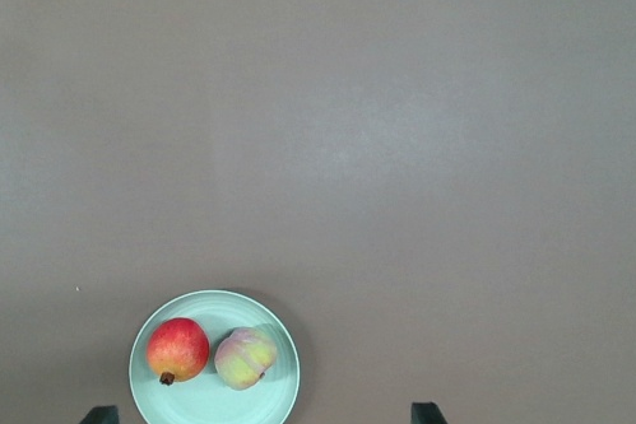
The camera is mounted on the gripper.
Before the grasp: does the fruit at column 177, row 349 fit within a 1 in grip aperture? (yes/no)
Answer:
No
